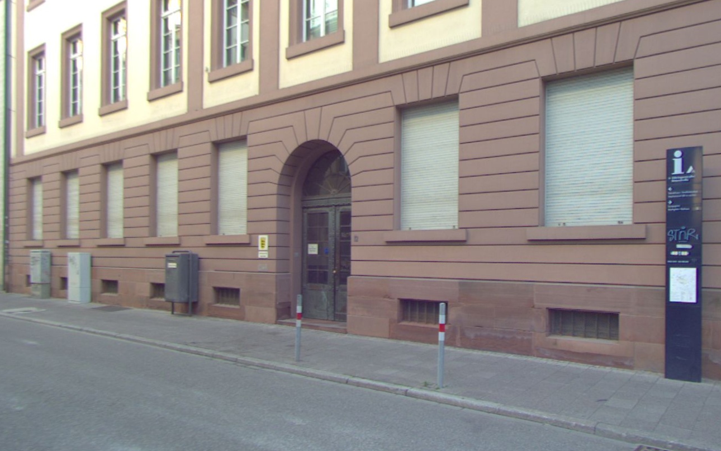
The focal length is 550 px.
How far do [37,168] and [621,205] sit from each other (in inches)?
750

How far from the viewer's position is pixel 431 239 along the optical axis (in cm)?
944

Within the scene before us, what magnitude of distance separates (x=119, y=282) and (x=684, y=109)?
47.1ft

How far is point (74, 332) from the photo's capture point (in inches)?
451

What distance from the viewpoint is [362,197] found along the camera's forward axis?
10.5 m

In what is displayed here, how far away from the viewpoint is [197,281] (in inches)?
529

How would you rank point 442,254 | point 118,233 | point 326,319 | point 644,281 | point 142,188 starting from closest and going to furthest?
1. point 644,281
2. point 442,254
3. point 326,319
4. point 142,188
5. point 118,233

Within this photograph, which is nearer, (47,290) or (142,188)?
(142,188)

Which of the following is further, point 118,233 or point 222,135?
point 118,233

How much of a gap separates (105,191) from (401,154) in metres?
10.8

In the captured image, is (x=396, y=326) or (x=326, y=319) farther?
(x=326, y=319)

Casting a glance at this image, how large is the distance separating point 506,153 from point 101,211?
13.0 m

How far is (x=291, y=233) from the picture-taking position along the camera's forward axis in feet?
40.0

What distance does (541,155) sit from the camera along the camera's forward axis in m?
8.34

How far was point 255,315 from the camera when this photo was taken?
12.2 m

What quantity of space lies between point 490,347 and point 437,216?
7.77 feet

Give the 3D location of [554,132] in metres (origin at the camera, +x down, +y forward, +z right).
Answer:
(-1.35, 8.45, 2.96)

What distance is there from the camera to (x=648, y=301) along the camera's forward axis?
7245mm

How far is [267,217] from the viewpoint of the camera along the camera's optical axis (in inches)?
477

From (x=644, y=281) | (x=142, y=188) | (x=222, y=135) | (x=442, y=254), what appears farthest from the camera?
(x=142, y=188)

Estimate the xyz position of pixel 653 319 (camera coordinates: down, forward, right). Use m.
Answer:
(1.19, 7.18, 3.87)

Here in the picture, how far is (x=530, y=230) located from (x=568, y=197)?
74cm

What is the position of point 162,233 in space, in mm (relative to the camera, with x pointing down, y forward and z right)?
(206, 15060, -5308)
